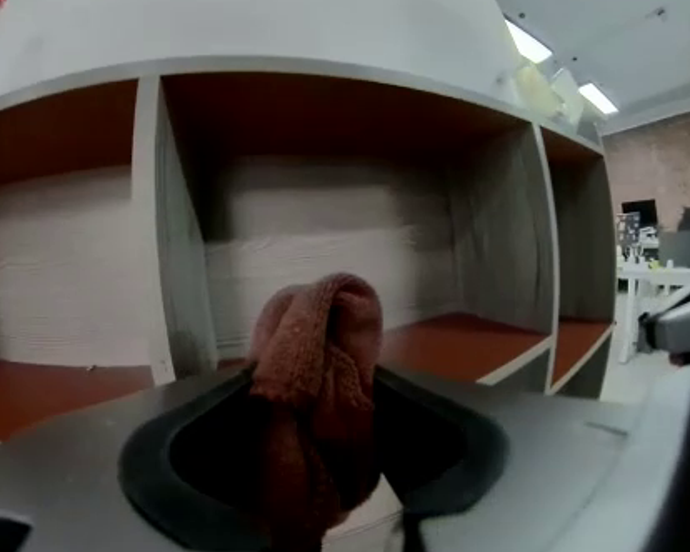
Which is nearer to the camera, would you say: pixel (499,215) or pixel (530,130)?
Pixel (530,130)
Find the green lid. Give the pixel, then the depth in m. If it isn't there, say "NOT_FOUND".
NOT_FOUND
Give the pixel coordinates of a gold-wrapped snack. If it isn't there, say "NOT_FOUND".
NOT_FOUND
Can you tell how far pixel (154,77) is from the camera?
About 0.08m
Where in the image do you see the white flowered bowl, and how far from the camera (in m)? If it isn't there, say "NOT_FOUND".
NOT_FOUND
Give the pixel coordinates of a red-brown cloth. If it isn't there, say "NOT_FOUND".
(315,359)
